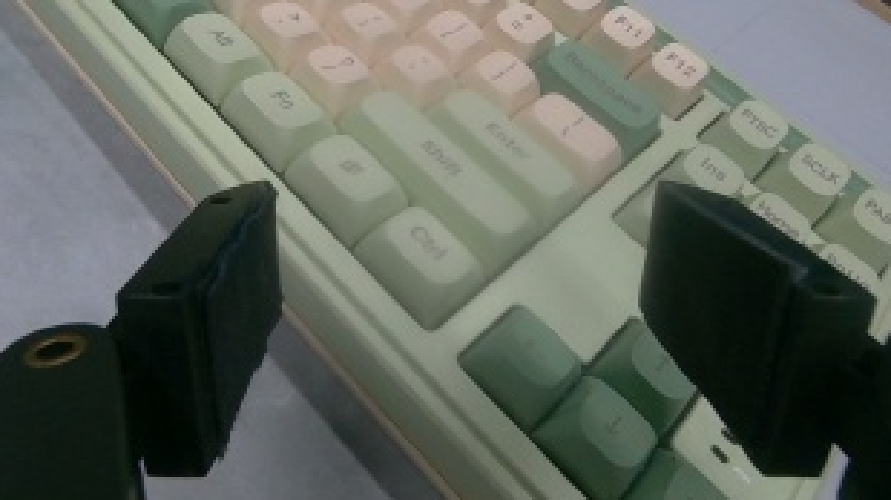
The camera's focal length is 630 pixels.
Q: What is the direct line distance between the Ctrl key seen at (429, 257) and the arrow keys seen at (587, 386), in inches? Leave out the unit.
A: 1.5
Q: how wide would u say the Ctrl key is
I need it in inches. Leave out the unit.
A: 0.9
